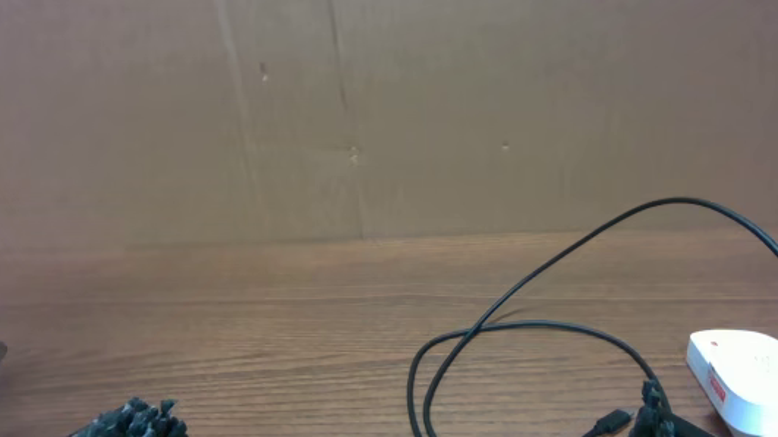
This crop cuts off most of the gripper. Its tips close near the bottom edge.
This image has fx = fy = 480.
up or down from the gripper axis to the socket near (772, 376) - down
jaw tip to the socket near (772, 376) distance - 28.1 cm
